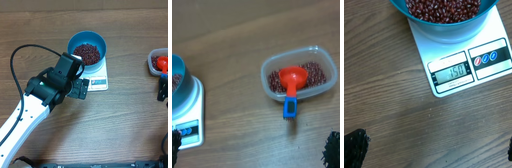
the display @ column 452, row 73 offset left or right - 0.020 m right
axial distance tip to the display @ column 452, row 73 - 0.171 m
